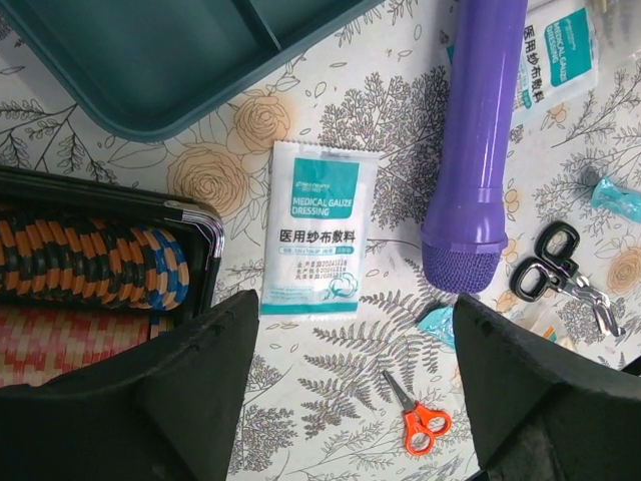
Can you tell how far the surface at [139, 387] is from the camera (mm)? 73 mm.
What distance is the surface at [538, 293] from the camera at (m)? 0.305 m.
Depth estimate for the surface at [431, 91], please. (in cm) 23.4 cm.
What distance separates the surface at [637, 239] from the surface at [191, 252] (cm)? 33.2 cm.
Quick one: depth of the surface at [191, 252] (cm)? 19.4 cm.
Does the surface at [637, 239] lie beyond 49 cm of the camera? No.
